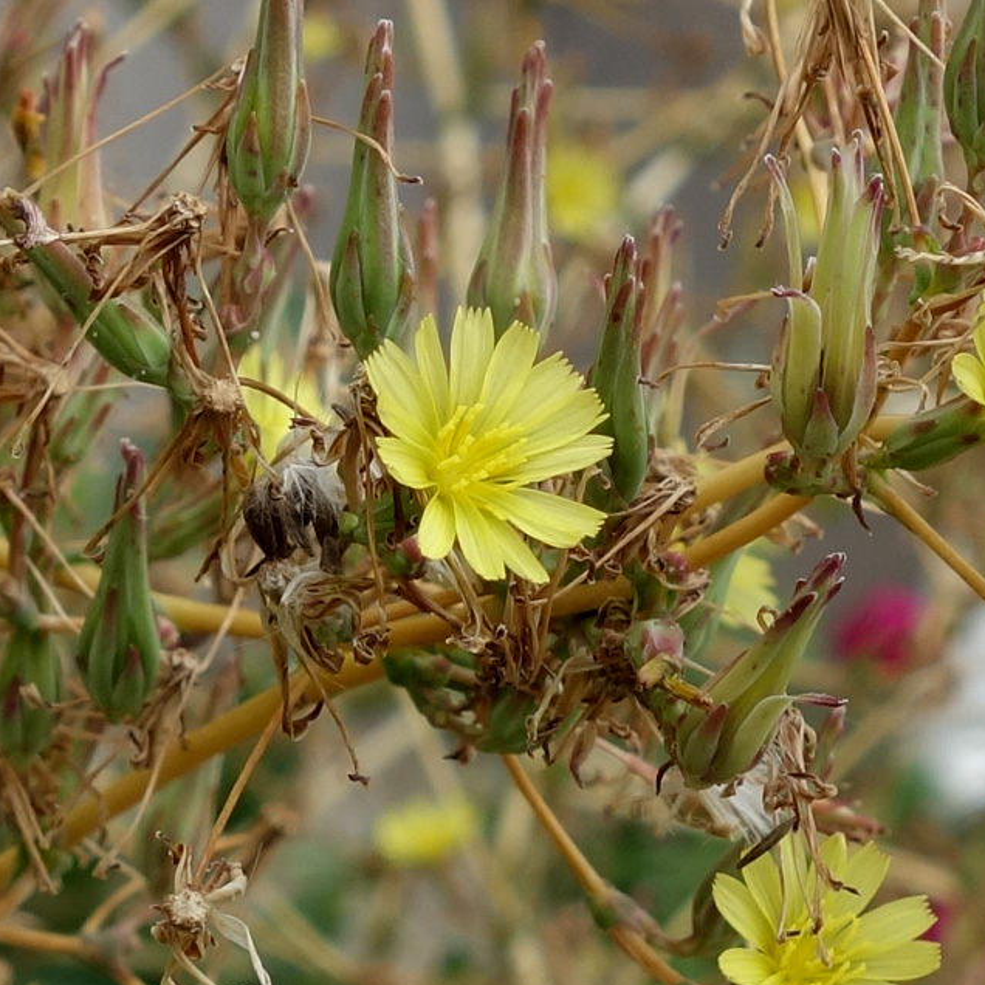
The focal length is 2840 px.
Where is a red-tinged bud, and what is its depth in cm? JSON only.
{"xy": [521, 212], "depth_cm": 13.0}
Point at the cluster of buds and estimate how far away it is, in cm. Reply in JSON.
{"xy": [830, 315], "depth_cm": 11.9}
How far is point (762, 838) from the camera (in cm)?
12.8
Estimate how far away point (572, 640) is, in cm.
12.6
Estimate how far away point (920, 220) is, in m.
0.13
